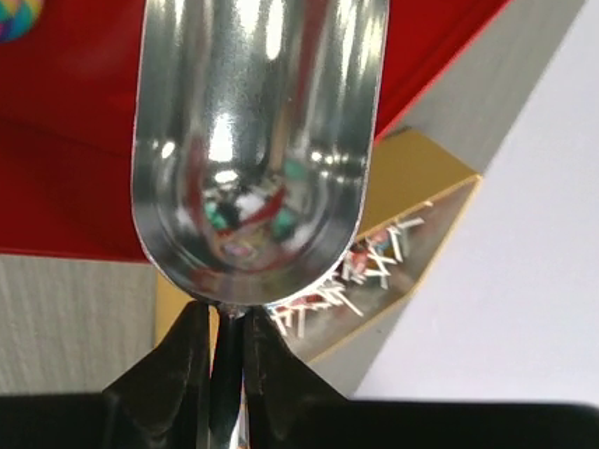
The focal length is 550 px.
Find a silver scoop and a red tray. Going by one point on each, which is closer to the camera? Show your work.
Silver scoop: at (266, 20), depth ≈ 12.0 cm
Red tray: at (14, 167), depth ≈ 15.7 cm
Comparison: 12.0 < 15.7
Closer to the camera: silver scoop
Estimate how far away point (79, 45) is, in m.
0.16
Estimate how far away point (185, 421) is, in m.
0.07
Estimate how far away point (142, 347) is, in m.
0.30
